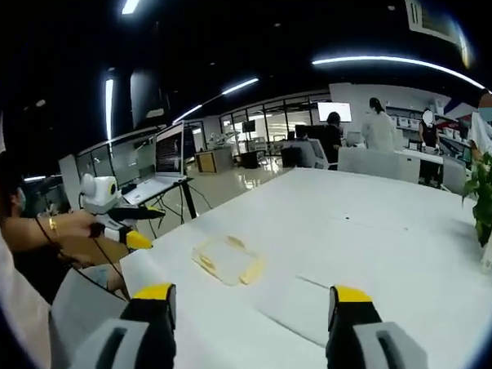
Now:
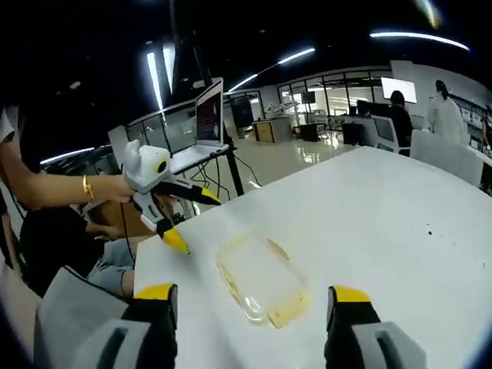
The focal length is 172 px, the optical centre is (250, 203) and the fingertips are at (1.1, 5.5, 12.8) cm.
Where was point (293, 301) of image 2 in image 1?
[253, 267]
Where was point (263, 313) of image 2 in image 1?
[234, 280]
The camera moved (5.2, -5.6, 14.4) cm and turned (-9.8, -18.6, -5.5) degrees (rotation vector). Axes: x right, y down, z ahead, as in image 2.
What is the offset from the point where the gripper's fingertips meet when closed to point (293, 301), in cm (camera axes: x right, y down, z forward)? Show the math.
Same point in image 1: (253, 267)
Lens distortion: too large to triangulate
Depth by eye: about 21.7 cm
Right of the camera: about 6.3 cm
Down from the camera: about 14.2 cm
From the fingertips = (right, down, depth) - fingertips = (6.3, 14.2, 21.7) - (1.1, 5.5, 12.8) = (5.2, 8.7, 8.9) cm
Would closing now pinch that exact spot? no
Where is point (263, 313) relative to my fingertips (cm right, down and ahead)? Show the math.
Same point in image 1: (234, 280)
Lens distortion: too large to triangulate
Depth by eye: about 20.9 cm
Right of the camera: about 1.8 cm
Down from the camera: about 15.7 cm
From the fingertips = (right, down, depth) - fingertips = (1.8, 15.7, 20.9) - (1.1, 5.5, 12.8) = (0.7, 10.2, 8.1) cm
Would closing now pinch that exact spot? no
